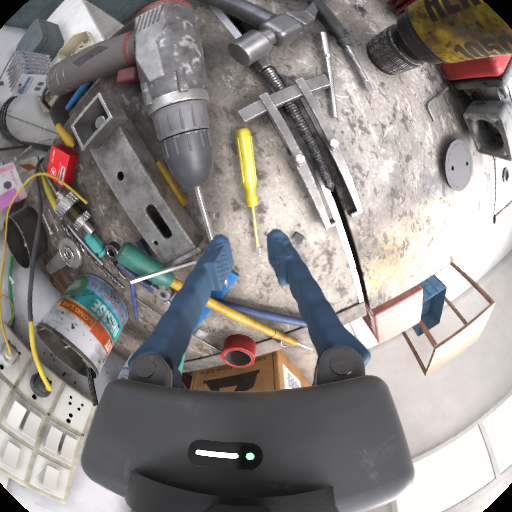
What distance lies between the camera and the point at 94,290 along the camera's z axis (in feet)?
0.772

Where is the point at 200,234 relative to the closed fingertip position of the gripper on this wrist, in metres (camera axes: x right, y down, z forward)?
(-0.056, -0.018, 0.046)

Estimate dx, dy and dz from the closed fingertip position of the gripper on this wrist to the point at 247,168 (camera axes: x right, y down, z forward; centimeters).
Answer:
(-0.2, -7.6, 0.3)

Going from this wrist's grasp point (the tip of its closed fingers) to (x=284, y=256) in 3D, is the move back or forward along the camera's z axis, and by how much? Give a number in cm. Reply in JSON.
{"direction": "back", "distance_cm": 4.0}

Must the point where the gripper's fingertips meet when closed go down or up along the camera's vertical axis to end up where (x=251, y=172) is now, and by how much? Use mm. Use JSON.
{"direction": "up", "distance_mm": 73}

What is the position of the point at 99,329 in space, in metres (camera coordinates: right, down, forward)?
(-0.214, 0.101, 0.213)

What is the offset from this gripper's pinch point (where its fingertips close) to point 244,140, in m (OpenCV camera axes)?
(-0.005, -0.099, -0.009)

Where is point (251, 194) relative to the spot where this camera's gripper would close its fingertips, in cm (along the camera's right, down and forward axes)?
(0.1, -5.4, 1.8)

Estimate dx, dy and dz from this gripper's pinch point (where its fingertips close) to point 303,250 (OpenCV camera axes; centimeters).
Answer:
(6.1, -0.1, 6.0)

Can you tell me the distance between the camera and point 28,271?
0.226 m

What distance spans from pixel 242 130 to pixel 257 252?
0.130 metres

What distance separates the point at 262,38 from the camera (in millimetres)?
96

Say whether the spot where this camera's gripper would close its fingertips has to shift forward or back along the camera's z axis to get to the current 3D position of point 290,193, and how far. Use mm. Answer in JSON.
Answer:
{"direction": "forward", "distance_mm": 28}

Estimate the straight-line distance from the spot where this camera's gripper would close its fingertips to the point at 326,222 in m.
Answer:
0.087

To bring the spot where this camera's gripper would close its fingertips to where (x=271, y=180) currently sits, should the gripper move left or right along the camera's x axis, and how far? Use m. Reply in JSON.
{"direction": "right", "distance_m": 0.021}

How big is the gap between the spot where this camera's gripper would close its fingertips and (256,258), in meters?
0.067

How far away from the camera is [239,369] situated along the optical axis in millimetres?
396

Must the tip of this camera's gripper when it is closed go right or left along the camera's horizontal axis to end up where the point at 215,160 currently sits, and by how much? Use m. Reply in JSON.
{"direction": "left", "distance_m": 0.035}

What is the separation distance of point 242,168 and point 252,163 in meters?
0.011
